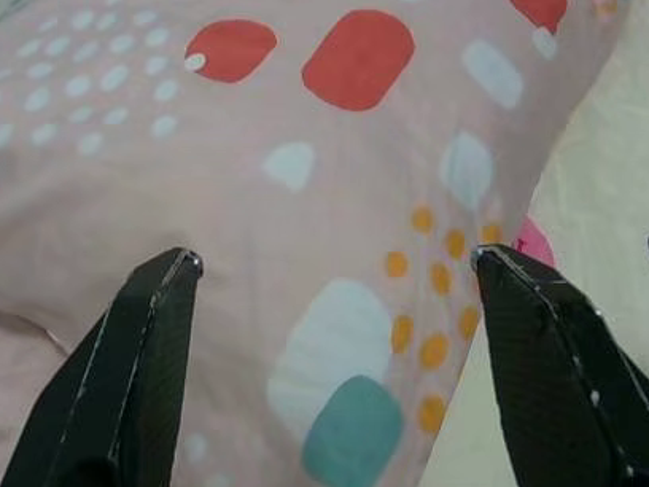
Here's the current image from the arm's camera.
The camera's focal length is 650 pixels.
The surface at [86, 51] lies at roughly 35 centimetres from the camera.
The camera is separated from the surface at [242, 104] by 32 centimetres.
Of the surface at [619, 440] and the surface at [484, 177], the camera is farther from the surface at [484, 177].
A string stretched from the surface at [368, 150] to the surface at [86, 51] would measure 17 centimetres.
